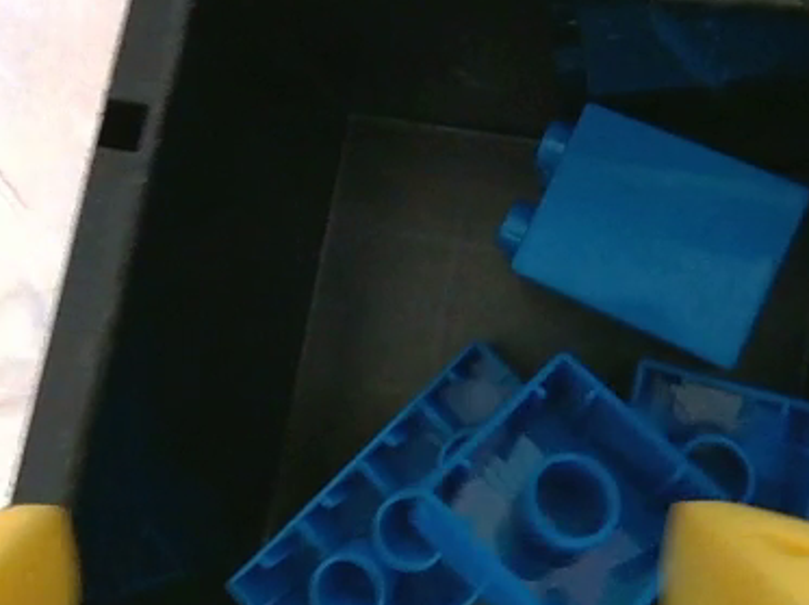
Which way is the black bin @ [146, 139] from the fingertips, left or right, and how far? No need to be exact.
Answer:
Left: 3 centimetres
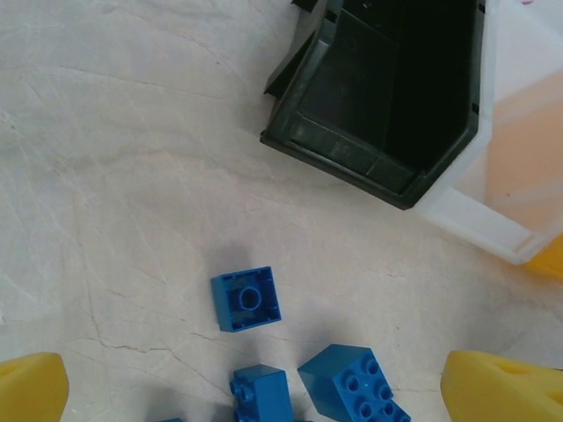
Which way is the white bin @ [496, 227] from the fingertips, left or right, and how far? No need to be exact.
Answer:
Right: 18 centimetres
